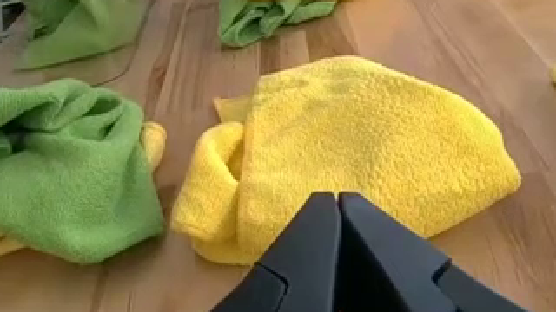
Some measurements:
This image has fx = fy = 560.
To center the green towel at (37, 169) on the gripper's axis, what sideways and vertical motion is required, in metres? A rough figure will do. left: 0.16 and down: 0.09
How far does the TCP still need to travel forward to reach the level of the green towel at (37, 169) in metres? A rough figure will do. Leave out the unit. 0.21
